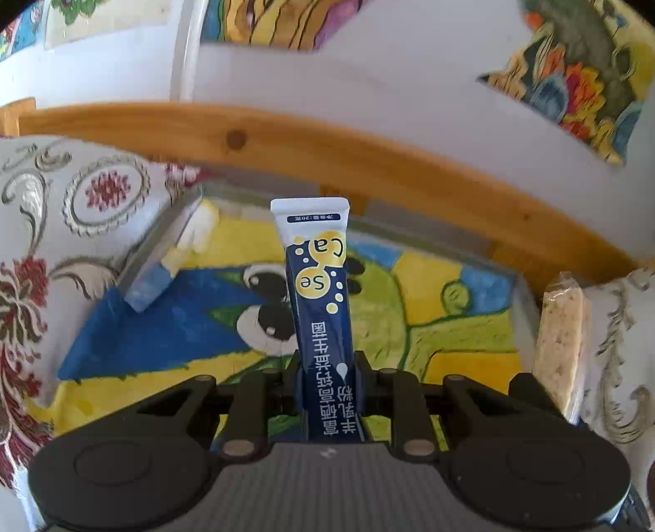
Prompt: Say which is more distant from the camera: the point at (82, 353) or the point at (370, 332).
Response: The point at (370, 332) is more distant.

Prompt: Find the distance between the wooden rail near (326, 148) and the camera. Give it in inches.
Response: It's roughly 9.9 inches from the lens.

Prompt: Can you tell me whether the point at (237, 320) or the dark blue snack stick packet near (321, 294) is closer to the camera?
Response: I'd say the dark blue snack stick packet near (321, 294).

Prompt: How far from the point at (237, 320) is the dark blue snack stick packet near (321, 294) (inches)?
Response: It comes to 4.7 inches.

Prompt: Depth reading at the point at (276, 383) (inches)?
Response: 4.0 inches or so.

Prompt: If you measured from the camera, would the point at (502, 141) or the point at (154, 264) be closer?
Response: Should be the point at (154, 264).

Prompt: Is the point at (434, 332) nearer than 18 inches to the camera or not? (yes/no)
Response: yes

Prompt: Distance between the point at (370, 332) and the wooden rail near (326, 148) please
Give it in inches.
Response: That's roughly 6.2 inches.

